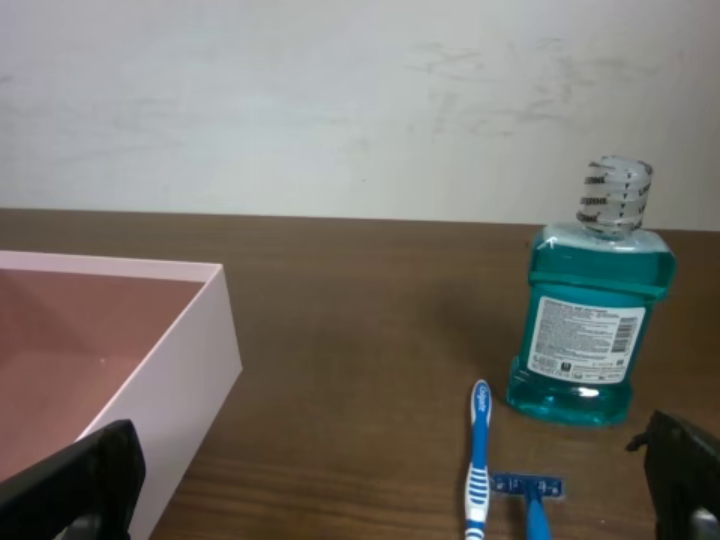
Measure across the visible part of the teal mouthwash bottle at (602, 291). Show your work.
Actual size ≈ 6.9 cm
Opposite edges: (528, 278), (655, 301)
Size in the image = √((655 − 528)² + (301 − 278)²) = 129 px
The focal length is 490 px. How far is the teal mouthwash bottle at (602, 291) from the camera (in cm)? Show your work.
Depth = focal length × actual size ÷ size in the image = 490 × 6.9 ÷ 129 = 26.2 cm
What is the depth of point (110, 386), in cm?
35.9
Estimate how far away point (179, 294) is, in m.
0.343
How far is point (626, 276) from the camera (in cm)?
26.1
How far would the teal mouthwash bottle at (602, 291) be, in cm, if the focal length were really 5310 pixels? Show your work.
Depth = focal length × actual size ÷ size in the image = 5310 × 6.9 ÷ 129 = 284.0 cm
